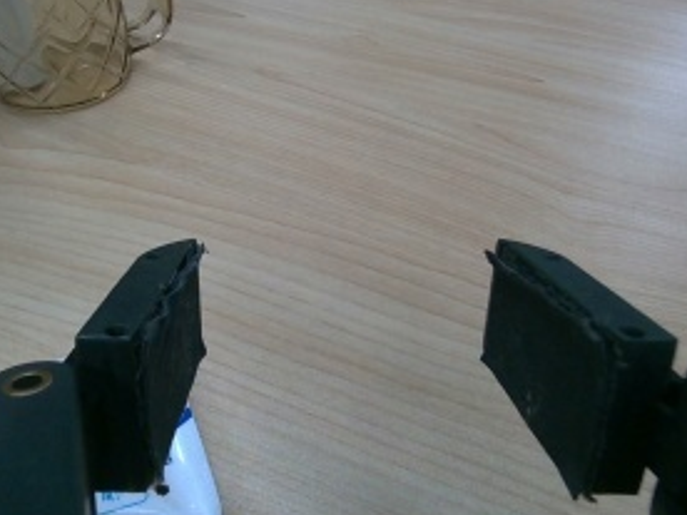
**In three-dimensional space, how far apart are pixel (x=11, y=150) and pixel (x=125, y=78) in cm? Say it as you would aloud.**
seven centimetres

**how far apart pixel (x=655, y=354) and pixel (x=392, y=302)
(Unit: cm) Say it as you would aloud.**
twelve centimetres

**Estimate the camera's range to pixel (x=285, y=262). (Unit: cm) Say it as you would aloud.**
twenty centimetres

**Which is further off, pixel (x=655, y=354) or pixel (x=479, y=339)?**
pixel (x=479, y=339)

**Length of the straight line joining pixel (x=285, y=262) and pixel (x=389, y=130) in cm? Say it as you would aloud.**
ten centimetres

